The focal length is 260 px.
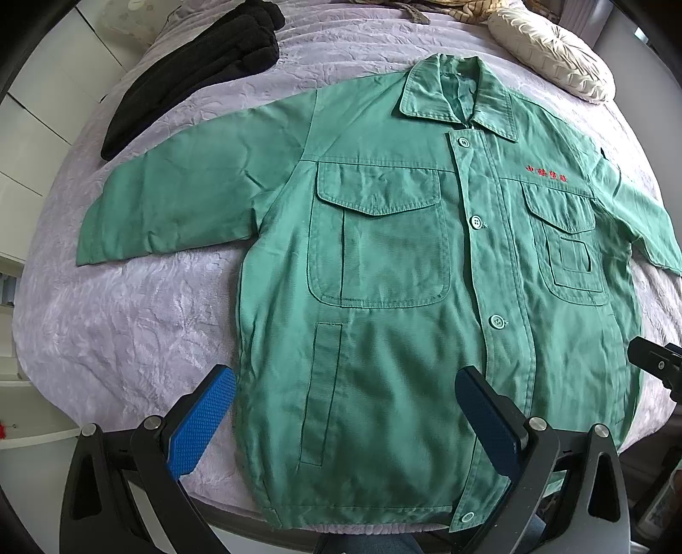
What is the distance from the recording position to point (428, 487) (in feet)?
0.57

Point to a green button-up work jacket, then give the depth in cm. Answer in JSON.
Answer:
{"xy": [383, 272], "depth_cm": 23.3}

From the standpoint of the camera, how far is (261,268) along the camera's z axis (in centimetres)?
23.7

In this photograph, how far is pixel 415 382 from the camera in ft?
0.66

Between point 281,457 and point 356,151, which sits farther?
point 356,151

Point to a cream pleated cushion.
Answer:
[550,51]

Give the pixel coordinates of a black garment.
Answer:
[192,68]

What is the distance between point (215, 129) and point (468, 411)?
39.5 cm

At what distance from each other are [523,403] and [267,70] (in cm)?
52.7

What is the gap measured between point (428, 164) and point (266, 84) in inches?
10.47

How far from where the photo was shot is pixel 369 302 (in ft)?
0.75

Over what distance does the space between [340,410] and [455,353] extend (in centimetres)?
10.8

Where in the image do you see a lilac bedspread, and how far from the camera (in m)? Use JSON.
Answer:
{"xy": [119, 323], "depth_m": 0.241}

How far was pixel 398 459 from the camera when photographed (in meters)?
0.19

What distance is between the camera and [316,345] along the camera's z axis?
224 mm

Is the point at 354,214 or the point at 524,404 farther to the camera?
the point at 354,214

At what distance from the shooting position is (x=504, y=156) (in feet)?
0.74

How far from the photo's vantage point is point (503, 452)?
0.06m

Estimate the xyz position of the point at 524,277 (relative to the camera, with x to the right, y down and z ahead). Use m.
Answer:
(0.172, -0.011, 0.203)

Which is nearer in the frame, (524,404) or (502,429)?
(502,429)

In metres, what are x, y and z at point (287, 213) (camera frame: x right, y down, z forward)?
(-0.053, -0.075, 0.250)
